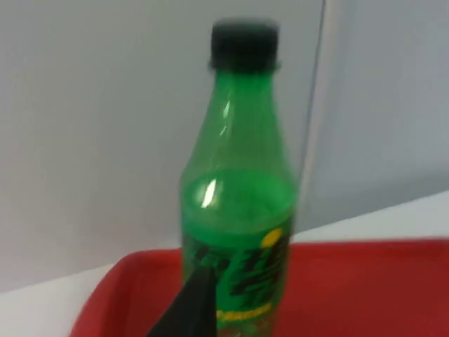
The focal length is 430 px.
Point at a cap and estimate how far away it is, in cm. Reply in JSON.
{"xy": [243, 45], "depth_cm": 17.1}
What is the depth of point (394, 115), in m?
0.464
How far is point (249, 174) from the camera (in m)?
0.197
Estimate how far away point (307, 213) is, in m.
0.485
